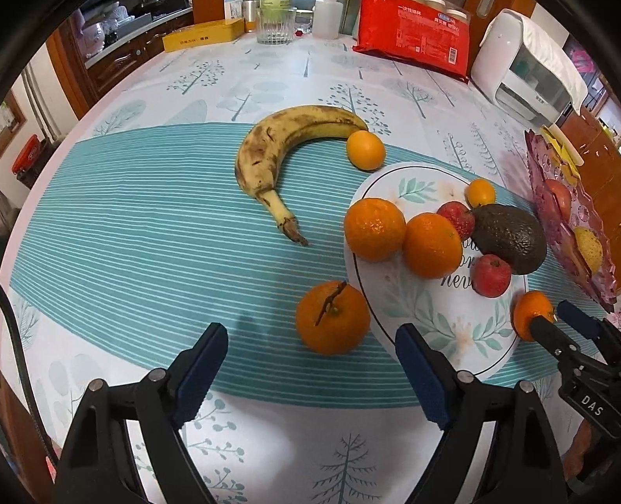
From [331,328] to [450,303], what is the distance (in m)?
0.103

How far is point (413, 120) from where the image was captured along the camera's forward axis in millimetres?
249

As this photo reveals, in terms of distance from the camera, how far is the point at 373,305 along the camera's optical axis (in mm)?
148

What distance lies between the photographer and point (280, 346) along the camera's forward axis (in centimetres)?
13.2

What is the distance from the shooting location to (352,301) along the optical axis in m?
0.116

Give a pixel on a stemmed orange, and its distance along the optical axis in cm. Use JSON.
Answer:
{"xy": [332, 318], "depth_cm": 11.1}

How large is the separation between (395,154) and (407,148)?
2.1 cm

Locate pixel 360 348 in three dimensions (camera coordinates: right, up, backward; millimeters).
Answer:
(30, -59, -136)

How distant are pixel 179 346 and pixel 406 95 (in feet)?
1.304

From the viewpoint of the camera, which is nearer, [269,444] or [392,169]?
[269,444]

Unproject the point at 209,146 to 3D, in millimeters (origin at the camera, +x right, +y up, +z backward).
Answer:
(-93, 99, -194)

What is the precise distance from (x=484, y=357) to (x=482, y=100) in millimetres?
545

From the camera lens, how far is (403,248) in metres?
0.148

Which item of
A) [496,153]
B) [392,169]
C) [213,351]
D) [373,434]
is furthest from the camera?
[496,153]

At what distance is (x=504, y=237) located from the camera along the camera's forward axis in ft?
0.472

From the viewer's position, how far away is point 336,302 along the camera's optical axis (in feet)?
0.370

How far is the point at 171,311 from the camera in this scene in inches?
5.22

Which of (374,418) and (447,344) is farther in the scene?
(447,344)

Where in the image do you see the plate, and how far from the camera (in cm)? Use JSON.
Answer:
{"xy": [447, 333], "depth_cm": 14.4}
